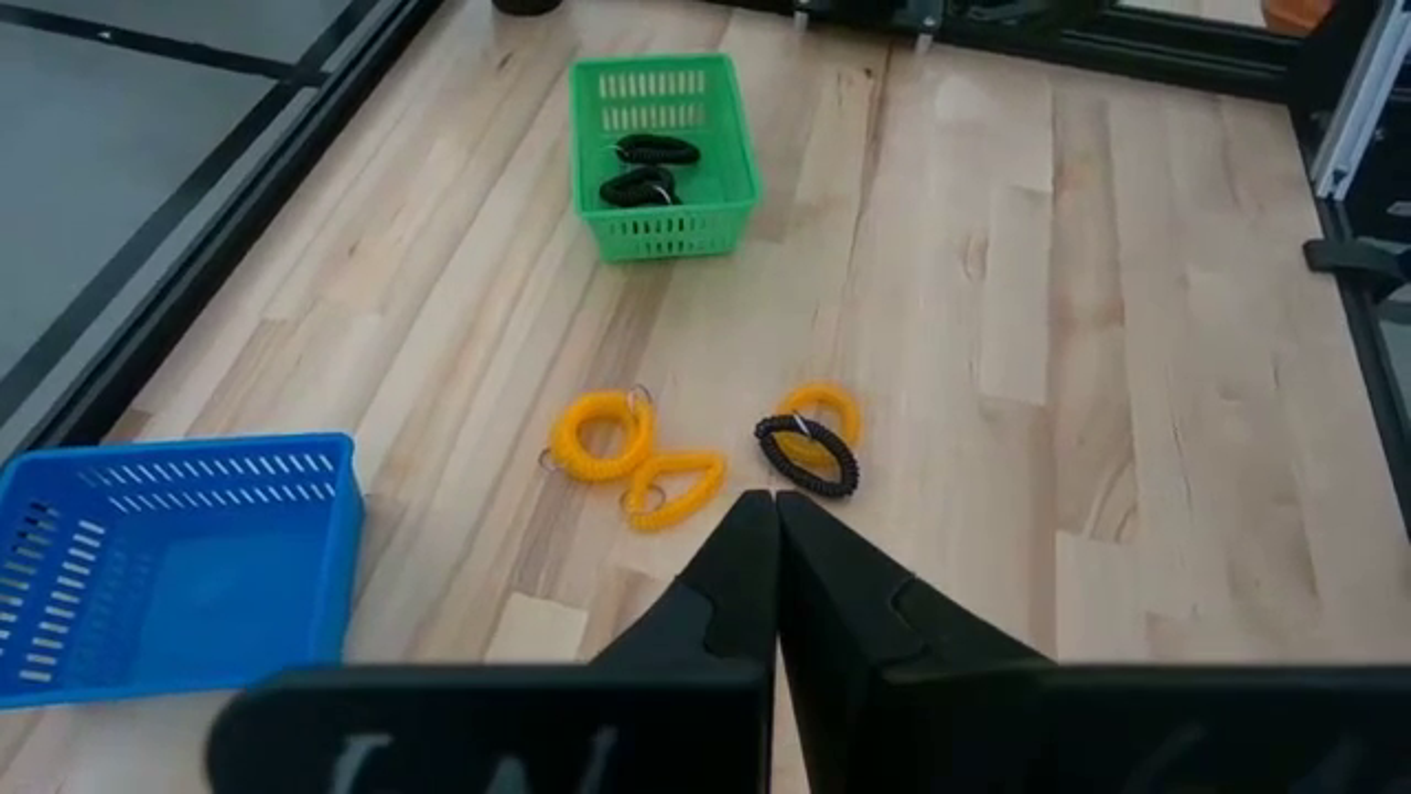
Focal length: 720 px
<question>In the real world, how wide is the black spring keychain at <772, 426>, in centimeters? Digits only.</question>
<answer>3.4</answer>
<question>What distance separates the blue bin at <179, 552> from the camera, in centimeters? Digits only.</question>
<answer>36.7</answer>
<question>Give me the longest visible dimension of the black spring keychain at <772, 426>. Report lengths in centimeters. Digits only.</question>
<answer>6.4</answer>
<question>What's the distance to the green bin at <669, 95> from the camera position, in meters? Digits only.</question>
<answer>0.521</answer>
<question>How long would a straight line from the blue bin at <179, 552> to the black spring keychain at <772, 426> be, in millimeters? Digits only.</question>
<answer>319</answer>
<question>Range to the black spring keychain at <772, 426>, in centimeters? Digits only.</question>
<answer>40.0</answer>
